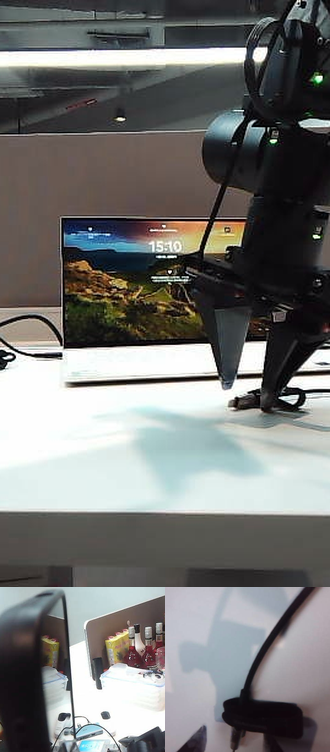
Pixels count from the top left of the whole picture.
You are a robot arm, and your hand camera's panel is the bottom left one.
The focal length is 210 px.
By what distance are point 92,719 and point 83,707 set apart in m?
0.10

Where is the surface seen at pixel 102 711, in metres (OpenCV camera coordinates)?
(0.085, 0.177, 0.883)

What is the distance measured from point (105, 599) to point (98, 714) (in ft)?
6.53

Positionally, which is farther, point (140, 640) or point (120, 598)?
point (120, 598)

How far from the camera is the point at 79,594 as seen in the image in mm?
2772

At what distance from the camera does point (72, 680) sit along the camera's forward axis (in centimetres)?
123.2

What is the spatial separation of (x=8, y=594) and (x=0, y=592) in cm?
25.6

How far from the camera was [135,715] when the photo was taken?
0.82 metres

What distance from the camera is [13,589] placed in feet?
12.06

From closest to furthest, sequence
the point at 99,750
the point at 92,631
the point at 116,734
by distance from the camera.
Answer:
the point at 99,750, the point at 116,734, the point at 92,631

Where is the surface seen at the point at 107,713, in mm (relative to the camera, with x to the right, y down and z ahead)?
(97, 171, 821)

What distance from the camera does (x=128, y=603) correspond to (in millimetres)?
2358

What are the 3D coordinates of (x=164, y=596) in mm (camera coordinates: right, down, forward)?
(673, -598, 1713)

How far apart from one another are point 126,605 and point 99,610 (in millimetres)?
399

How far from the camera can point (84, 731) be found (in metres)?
0.75

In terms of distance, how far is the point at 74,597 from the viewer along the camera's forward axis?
2849 millimetres

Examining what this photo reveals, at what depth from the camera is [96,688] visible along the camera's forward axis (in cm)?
108.1

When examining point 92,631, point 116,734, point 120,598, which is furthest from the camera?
point 120,598

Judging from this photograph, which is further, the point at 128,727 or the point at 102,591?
the point at 102,591

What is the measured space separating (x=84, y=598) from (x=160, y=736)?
267.8 centimetres

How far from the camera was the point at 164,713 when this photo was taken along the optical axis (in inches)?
31.68

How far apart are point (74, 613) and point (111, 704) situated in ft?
7.51

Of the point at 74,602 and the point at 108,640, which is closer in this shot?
the point at 108,640
